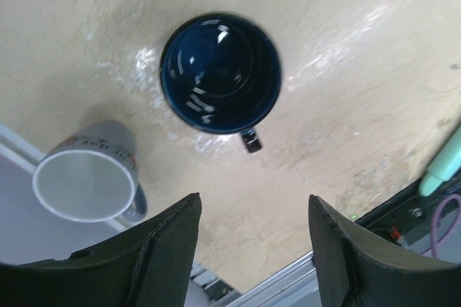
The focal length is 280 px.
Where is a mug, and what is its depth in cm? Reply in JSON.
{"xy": [220, 75], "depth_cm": 27.7}
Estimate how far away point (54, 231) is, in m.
0.307
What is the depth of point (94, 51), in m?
0.246
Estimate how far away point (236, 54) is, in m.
0.271
